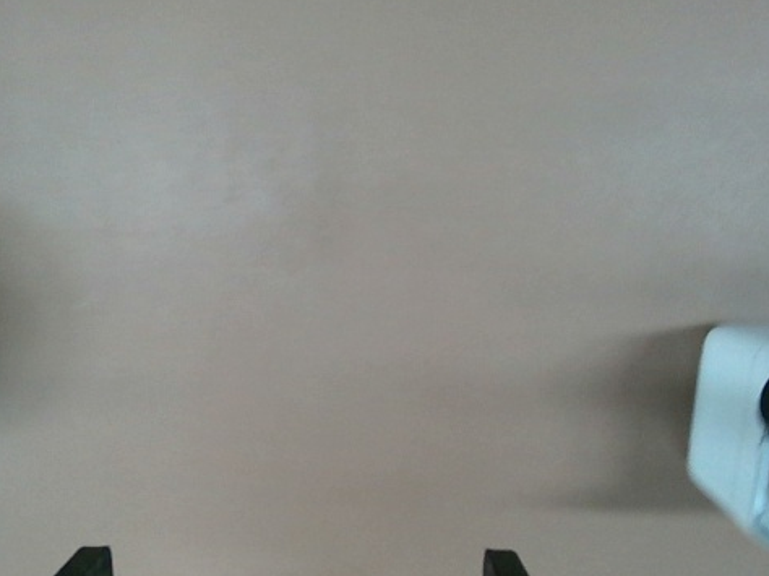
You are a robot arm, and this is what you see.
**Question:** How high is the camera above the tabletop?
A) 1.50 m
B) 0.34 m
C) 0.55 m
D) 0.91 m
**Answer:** C)

